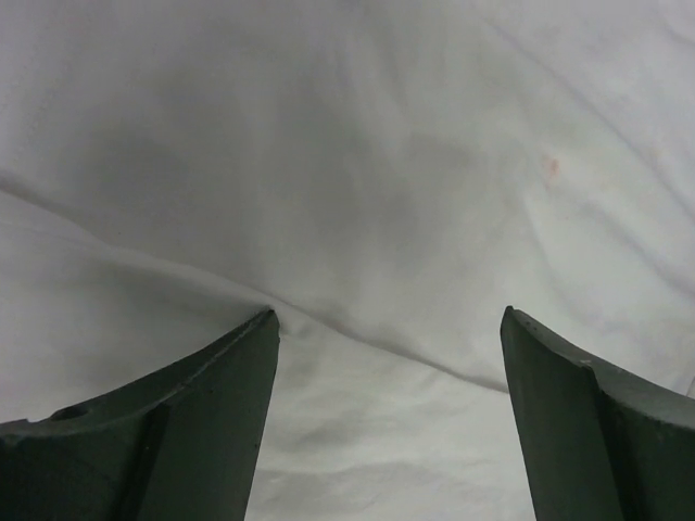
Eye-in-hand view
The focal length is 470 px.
Q: What's the depth of the surface at (384, 43) in this frame?
A: 137mm.
Q: What's the distance to the surface at (444, 379) from the camera position?
A: 200mm.
Q: If I'm looking through this camera, how far away is the surface at (55, 70)?
A: 110mm.
